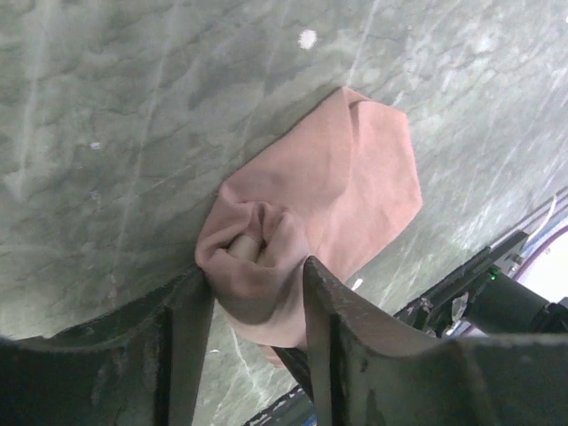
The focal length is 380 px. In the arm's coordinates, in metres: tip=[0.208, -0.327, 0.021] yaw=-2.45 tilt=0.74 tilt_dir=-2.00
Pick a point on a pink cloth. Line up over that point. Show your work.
Pink cloth: at (322, 200)
Spot straight below the gripper: (254, 260)
Gap right in the picture ≈ 0.032 m
Gap up in the picture ≈ 0.017 m
Picture right, in the arm's axes = (cos(yaw), sin(yaw)) = (cos(-2.45), sin(-2.45)) = (-0.770, -0.638)
Picture up, in the arm's axes = (-sin(yaw), cos(yaw)) = (0.638, -0.770)
Move = gap right * picture right + gap up * picture up = 0.032 * (-0.770, -0.638) + 0.017 * (0.638, -0.770) = (-0.014, -0.034) m
Target = tip + move = (0.208, -0.327) + (-0.014, -0.034) = (0.194, -0.361) m
Distance to move = sqrt((-0.014)^2 + (-0.034)^2) = 0.037 m
Lined up before the move (within 0.02 m)? 0.037 >= 0.02, so no
